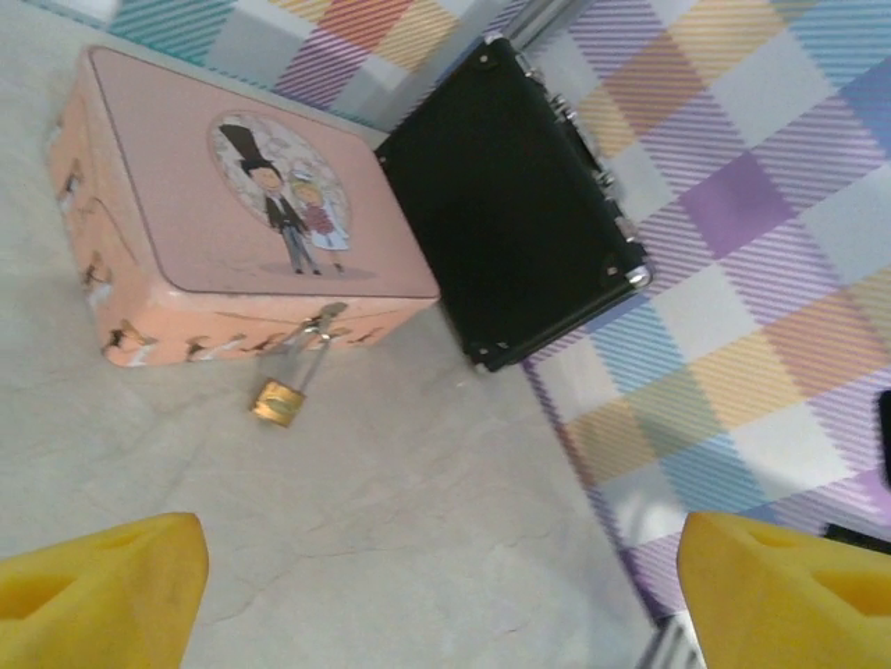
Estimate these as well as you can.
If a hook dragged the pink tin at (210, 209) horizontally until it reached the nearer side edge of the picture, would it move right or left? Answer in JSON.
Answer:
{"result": "left"}
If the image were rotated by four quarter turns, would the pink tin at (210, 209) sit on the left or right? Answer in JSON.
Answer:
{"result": "left"}
